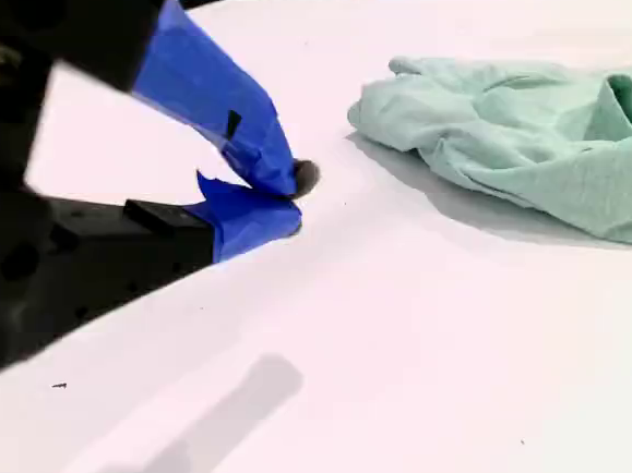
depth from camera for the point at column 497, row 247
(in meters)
0.179
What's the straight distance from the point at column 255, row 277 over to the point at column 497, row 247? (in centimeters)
9.8
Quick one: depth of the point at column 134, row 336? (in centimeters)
18.3
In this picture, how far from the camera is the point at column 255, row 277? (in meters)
0.198
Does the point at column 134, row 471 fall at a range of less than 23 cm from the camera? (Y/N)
Y
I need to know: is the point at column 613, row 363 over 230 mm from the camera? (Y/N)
N
